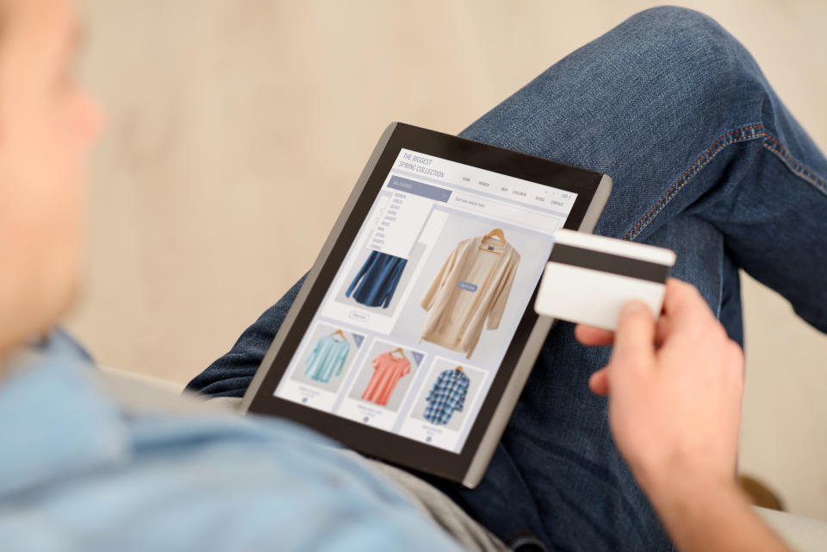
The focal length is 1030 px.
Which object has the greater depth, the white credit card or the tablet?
The tablet
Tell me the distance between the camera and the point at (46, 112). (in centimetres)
47.8 cm
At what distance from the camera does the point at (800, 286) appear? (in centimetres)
86.6 cm
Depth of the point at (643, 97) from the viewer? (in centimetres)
76.1 cm
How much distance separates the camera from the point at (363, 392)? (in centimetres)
68.1 cm
